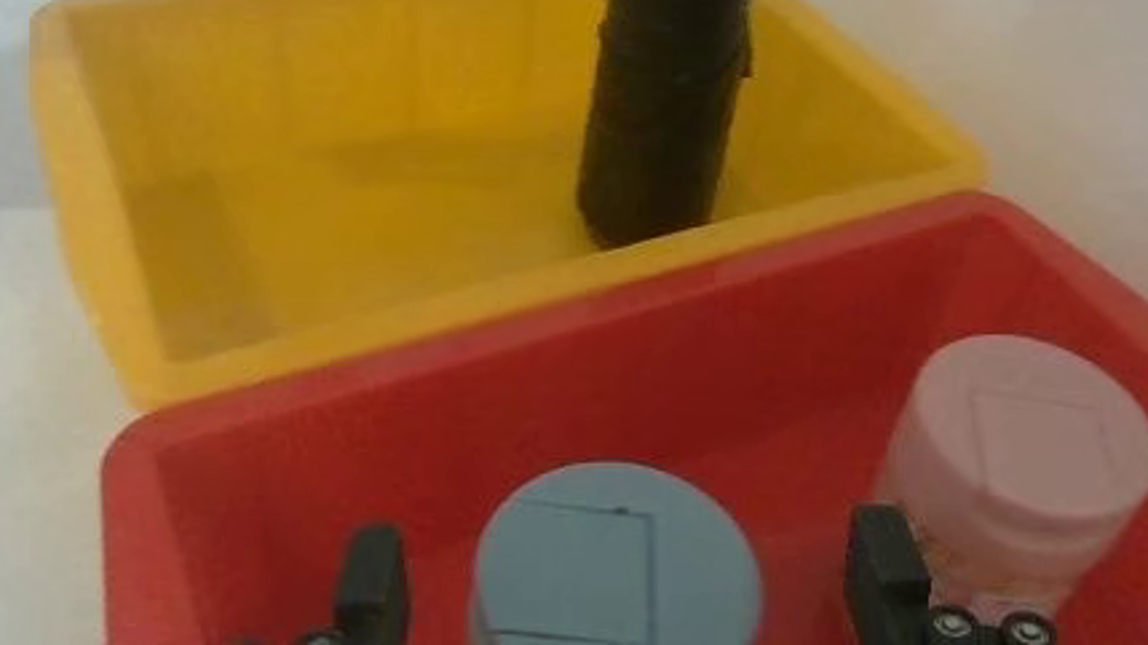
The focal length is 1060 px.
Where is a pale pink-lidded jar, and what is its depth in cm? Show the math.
Pixel: (1012, 461)
Edges: (910, 396), (1107, 547)
Apparent size = √((1107 − 910)² + (547 − 396)²) = 248 px
Actual size ≈ 4.7 cm
Depth = focal length × actual size / apparent size = 1060 × 4.7 / 248 = 20.1 cm
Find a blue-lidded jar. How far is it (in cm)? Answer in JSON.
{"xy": [614, 592], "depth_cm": 17.7}
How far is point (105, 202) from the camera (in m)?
0.261
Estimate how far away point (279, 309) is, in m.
0.328
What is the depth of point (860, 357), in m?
0.302
